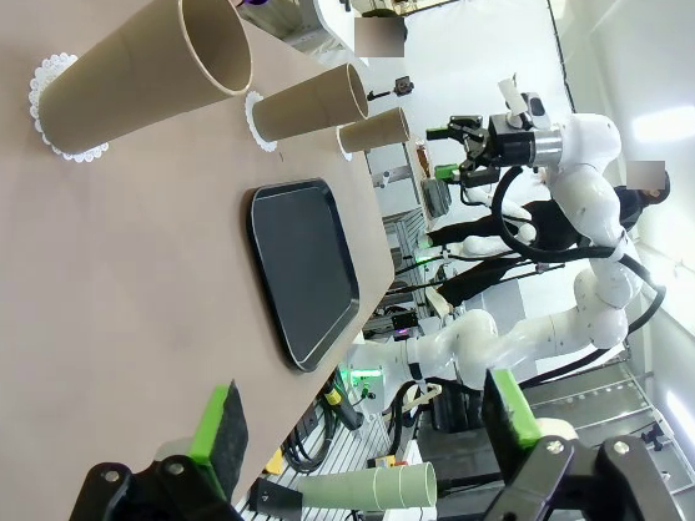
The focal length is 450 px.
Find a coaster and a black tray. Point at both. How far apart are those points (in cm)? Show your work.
Coaster: at (55, 65), depth ≈ 28.4 cm
Black tray: at (298, 243), depth ≈ 69.1 cm
Offset across the image ≈ 20.9 cm
Depth offset = 69.1 − 28.4 = 40.7 cm
Total distance = √(offset across the image² + depth offset²) = √(20.9² + 40.7²) = 45.8 cm
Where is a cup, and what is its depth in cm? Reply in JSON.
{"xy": [177, 59], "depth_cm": 22.6}
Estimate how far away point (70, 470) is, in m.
0.225
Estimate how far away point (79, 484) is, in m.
0.228
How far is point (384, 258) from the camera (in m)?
1.240
